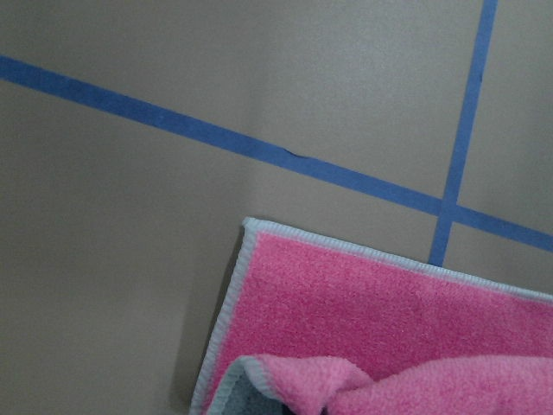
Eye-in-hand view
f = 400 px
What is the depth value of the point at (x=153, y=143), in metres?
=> 0.191m
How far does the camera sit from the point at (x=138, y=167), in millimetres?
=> 189mm
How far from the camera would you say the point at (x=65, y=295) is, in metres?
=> 0.181m
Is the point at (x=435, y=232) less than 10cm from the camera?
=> no
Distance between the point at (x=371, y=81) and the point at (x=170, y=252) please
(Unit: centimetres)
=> 14.0cm
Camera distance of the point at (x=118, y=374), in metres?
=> 0.186m
